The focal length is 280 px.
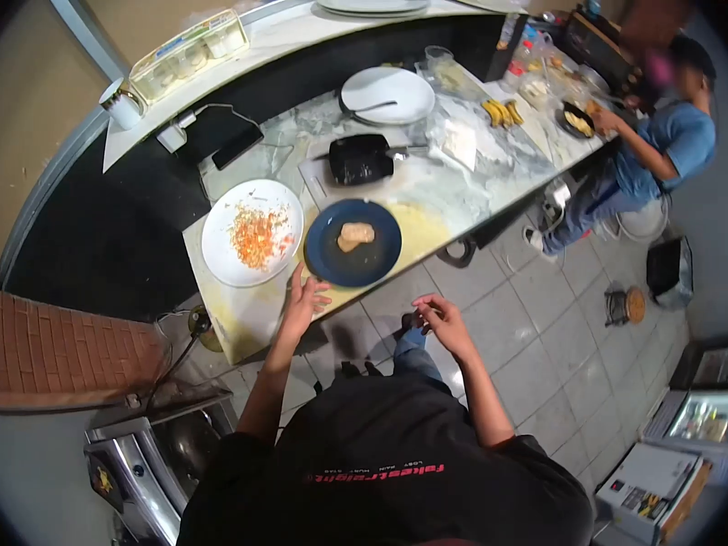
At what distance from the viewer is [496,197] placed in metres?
0.650

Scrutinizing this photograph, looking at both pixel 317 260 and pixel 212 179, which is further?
pixel 212 179

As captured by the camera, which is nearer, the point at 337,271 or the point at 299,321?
the point at 299,321

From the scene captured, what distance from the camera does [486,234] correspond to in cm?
154.7

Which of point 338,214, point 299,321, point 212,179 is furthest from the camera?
point 212,179

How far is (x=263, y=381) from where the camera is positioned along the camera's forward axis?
16.49 inches

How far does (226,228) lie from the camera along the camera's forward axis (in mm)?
640

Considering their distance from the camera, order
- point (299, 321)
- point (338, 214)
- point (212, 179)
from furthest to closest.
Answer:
point (212, 179) > point (338, 214) > point (299, 321)

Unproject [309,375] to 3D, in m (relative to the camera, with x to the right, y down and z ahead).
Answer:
(-0.296, 0.560, 1.441)

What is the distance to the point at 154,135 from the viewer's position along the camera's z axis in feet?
1.420

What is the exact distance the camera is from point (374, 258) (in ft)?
1.990

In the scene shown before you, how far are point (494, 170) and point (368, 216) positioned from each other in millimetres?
386

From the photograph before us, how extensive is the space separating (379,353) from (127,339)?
1417 millimetres

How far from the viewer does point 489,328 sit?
1.409 meters

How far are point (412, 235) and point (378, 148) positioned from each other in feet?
0.743

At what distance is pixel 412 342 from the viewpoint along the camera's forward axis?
3.338 ft

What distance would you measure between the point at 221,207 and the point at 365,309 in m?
0.998

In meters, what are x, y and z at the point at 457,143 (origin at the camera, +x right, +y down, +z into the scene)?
(0.249, -0.344, 0.661)

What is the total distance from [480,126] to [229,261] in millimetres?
790

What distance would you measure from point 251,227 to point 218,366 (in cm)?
112.3

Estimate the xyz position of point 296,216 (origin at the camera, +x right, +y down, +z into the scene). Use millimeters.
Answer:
(-157, -130, 630)

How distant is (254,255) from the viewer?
60.7 centimetres

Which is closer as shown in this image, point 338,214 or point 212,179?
point 338,214
